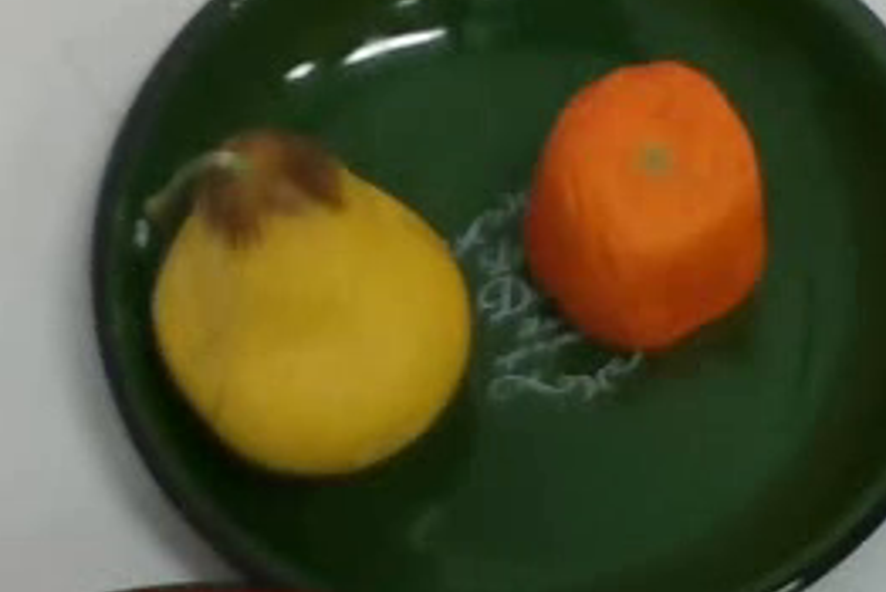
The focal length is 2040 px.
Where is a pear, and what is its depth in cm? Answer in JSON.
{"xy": [309, 319], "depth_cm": 46.1}
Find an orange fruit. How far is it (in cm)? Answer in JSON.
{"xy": [647, 211], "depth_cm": 49.8}
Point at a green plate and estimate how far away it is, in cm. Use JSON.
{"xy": [843, 407], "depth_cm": 52.2}
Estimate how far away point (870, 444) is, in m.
0.506
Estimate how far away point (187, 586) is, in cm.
47.1
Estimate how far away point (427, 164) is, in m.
0.554
